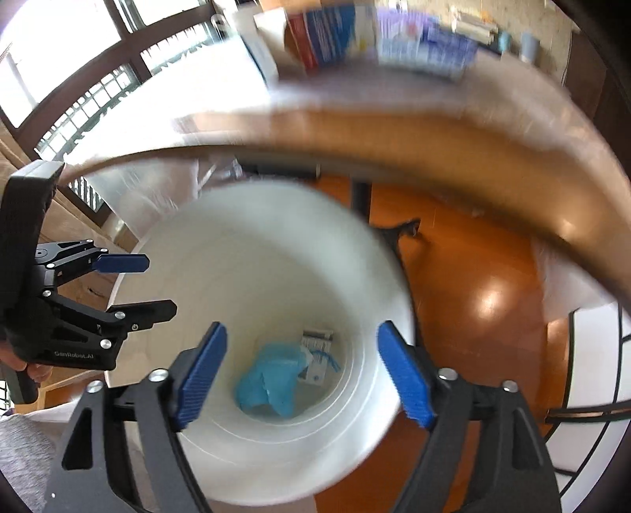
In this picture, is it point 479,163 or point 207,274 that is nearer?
point 479,163

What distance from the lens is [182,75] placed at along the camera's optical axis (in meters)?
0.23

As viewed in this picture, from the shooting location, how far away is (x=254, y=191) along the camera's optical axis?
22.4 cm

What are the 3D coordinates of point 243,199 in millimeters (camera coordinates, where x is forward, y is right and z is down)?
(232, -61, -67)

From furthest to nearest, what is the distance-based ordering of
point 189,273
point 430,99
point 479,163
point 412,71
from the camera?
point 189,273
point 412,71
point 430,99
point 479,163

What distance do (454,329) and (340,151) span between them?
3.005 feet

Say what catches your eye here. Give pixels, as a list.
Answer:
- crumpled blue bag [272, 382]
- small printed white packet [315, 355]

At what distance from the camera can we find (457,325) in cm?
76.6

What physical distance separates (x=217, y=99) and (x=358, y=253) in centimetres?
16.0

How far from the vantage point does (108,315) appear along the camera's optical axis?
0.342 ft

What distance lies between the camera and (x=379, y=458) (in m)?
0.62

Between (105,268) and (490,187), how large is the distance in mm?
243

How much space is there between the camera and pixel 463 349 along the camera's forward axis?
2.373 feet

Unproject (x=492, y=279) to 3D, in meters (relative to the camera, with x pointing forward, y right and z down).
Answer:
(0.800, 0.798, 0.057)

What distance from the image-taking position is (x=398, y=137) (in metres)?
0.08

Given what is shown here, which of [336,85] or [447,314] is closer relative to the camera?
[336,85]

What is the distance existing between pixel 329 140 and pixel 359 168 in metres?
0.02

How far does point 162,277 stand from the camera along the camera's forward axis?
237 millimetres
